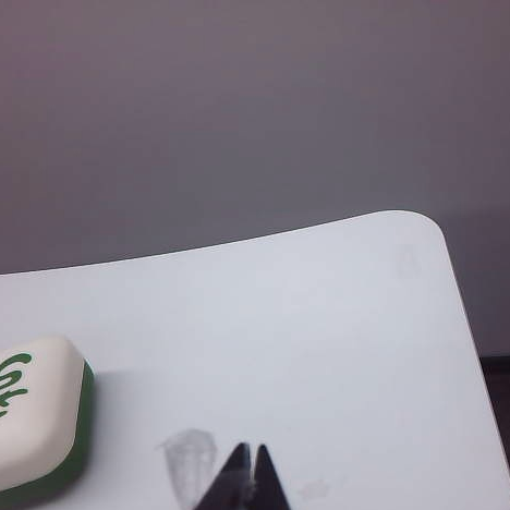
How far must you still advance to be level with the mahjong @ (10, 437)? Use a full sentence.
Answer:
Along the tool axis, the mahjong @ (10, 437) sits beyond the tool tip by 12.3 centimeters.
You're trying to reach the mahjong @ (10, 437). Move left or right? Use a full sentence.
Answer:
To line up with the mahjong @ (10, 437), the gripper must shift left.
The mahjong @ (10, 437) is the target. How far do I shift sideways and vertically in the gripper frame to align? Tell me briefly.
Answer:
Go 15.7 centimeters left and 15.2 centimeters down.
